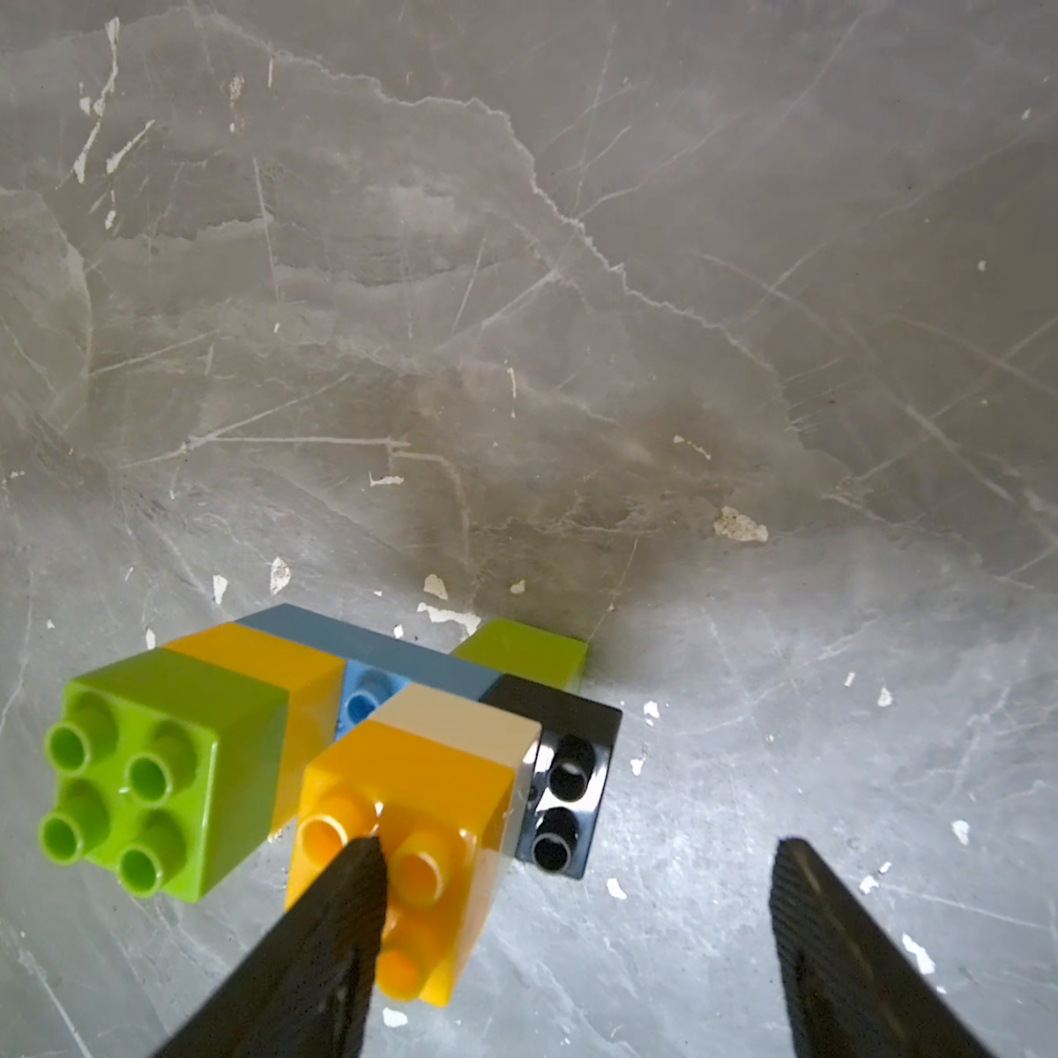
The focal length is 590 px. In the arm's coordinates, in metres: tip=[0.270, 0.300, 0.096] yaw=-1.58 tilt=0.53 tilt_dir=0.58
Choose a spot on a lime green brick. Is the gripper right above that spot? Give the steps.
Lime green brick: at (142, 778)
Where the gripper would land: (668, 701)
Gap right in the picture ≈ -0.076 m
Gap up in the picture ≈ 0.009 m, ignoring height (the point only appears below the landing spot because of the viewpoint)
Picture right, in the arm's axes = (cos(yaw), sin(yaw)) = (cos(-1.58), sin(-1.58)) = (-0.009, -1.000)
Picture up, in the arm's axes = (-sin(yaw), cos(yaw)) = (1.000, -0.009)
Move = gap right · picture right + gap up · picture up = -0.076 · (-0.009, -1.000) + 0.009 · (1.000, -0.009) = (0.010, 0.076) m
New position = tip + move = (0.270, 0.300) + (0.010, 0.076) = (0.280, 0.376) m
Distance to move = √(0.010² + 0.076²) = 0.077 m
Lined up (within 0.02 m)? 0.077 ≥ 0.02, so no
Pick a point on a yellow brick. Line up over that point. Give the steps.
Yellow brick: at (428, 788)
Where the gripper would land: (668, 701)
Gap right in the picture ≈ -0.024 m
Gap up in the picture ≈ 0.011 m, ignoring height (the point only appears below the landing spot because of the viewpoint)
Picture right, in the arm's axes = (cos(yaw), sin(yaw)) = (cos(-1.58), sin(-1.58)) = (-0.009, -1.000)
Picture up, in the arm's axes = (-sin(yaw), cos(yaw)) = (1.000, -0.009)
Move = gap right · picture right + gap up · picture up = -0.024 · (-0.009, -1.000) + 0.011 · (1.000, -0.009) = (0.011, 0.024) m
New position = tip + move = (0.270, 0.300) + (0.011, 0.024) = (0.281, 0.324) m
Distance to move = √(0.011² + 0.024²) = 0.026 m
Lined up before the move (within 0.02 m)? 0.026 ≥ 0.02, so no
